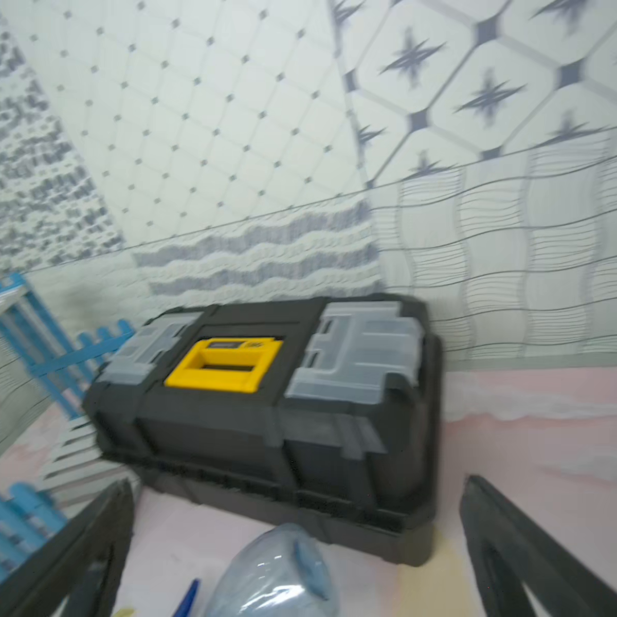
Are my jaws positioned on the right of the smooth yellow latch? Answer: Yes
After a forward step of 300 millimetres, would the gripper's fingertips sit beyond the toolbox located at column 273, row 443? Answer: Yes
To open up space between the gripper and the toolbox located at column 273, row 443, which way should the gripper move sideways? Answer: Right
